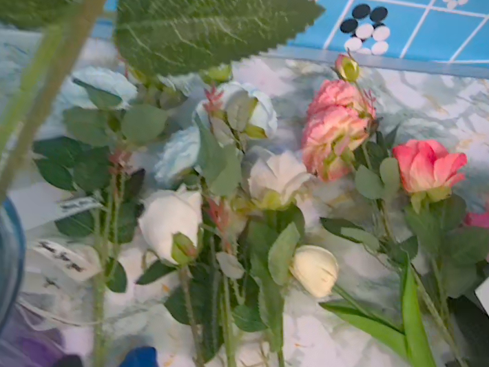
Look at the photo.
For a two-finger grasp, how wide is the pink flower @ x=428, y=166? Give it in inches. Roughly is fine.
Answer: 3 inches
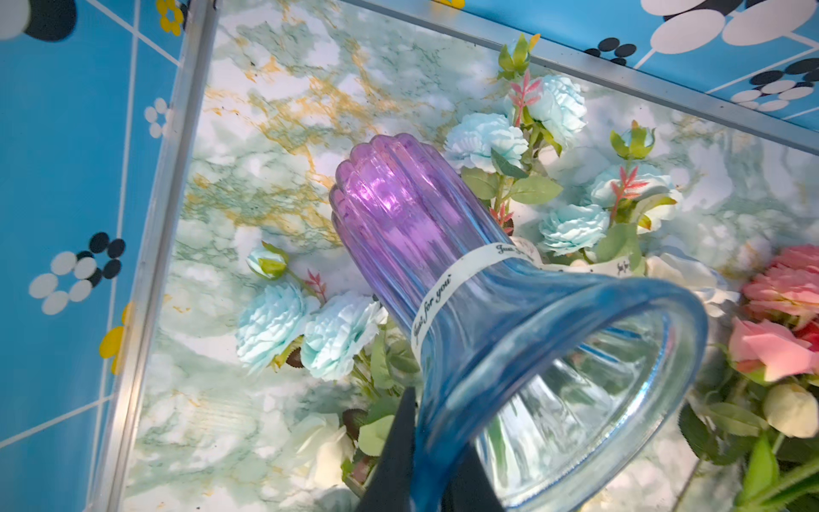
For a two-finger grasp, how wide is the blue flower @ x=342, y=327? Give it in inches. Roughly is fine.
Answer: 2 inches
